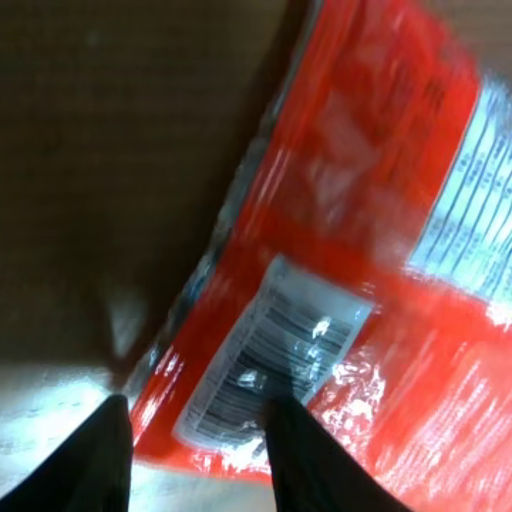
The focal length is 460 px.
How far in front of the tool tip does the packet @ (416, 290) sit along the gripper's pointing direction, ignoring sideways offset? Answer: 18 millimetres
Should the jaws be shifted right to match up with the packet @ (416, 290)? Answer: Yep
